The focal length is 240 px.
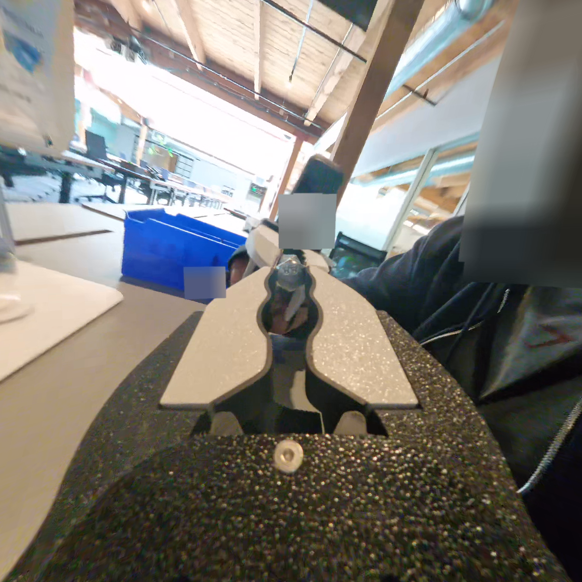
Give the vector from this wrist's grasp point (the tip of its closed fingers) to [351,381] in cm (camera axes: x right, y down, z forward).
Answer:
(1.7, 3.7, -7.5)

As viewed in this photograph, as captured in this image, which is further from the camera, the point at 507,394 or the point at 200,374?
the point at 507,394

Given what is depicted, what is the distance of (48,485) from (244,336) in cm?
15.2

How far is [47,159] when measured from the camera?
6.372ft

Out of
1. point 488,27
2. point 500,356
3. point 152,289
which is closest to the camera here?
point 500,356

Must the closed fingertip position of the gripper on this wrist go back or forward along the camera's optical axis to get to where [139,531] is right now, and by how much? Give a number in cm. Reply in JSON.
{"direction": "back", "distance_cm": 10.3}

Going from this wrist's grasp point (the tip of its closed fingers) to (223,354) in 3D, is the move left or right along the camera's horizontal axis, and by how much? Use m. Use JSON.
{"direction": "left", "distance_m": 0.020}

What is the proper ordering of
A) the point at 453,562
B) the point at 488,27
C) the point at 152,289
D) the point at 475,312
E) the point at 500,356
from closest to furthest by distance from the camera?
1. the point at 453,562
2. the point at 500,356
3. the point at 475,312
4. the point at 152,289
5. the point at 488,27

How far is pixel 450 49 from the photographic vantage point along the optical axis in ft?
9.286

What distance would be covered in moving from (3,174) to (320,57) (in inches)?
168.88

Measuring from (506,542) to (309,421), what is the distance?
0.746 feet

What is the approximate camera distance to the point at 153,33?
15.370ft

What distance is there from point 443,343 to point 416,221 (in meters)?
4.011

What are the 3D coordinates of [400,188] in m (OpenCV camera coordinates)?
(1.643, -1.543, 3.671)

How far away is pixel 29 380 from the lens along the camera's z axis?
0.585ft

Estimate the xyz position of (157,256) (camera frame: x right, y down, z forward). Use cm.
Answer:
(-21.3, -5.5, 38.9)

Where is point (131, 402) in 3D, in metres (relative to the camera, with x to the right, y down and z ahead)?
(-0.041, 0.028, 0.062)

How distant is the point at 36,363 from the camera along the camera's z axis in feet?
0.633

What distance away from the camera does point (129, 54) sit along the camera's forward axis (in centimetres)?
452.4

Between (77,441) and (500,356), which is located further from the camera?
(500,356)

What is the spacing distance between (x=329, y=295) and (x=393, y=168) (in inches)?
193.78

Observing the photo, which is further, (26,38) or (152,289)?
(152,289)

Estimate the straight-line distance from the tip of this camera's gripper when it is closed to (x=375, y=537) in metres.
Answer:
0.116

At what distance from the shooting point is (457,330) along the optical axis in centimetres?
34.2

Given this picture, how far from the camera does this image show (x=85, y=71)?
464.8 cm

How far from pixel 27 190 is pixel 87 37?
401.4cm

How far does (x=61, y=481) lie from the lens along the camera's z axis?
0.134 meters
